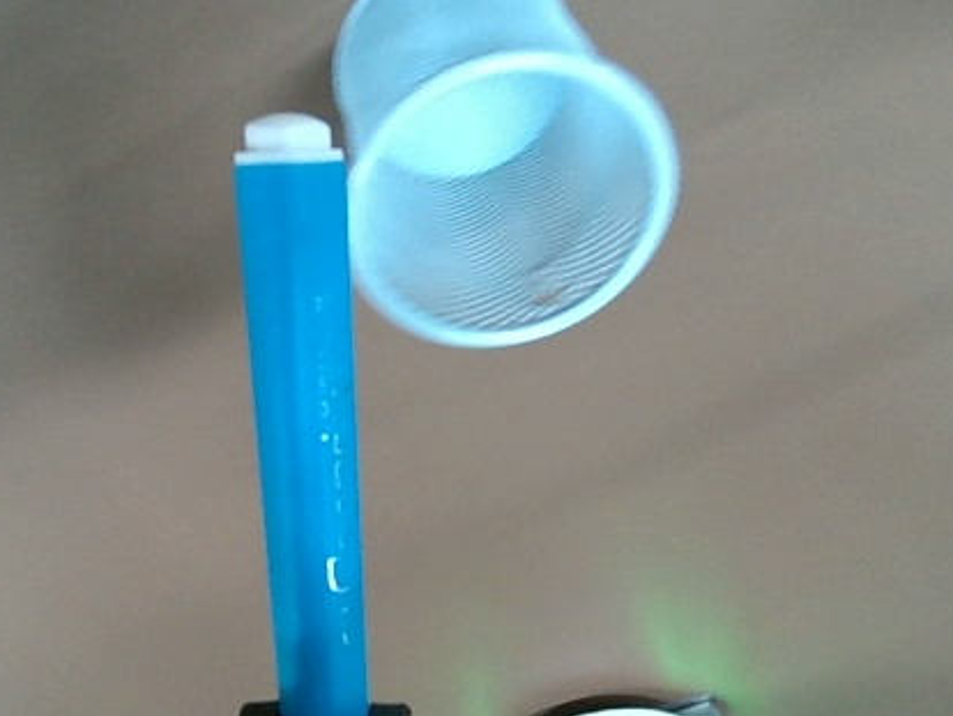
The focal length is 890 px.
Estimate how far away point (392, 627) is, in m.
0.538
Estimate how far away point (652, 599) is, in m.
0.541
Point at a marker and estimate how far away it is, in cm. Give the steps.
Location: (307, 491)
Opposite edges: (265, 518), (357, 514)
Apparent size = √((357 - 265)² + (518 - 514)²) = 92 px
Actual size ≈ 1.4 cm
Depth = focal length × actual size / apparent size = 890 × 1.4 / 92 = 13.5 cm
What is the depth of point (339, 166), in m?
0.121
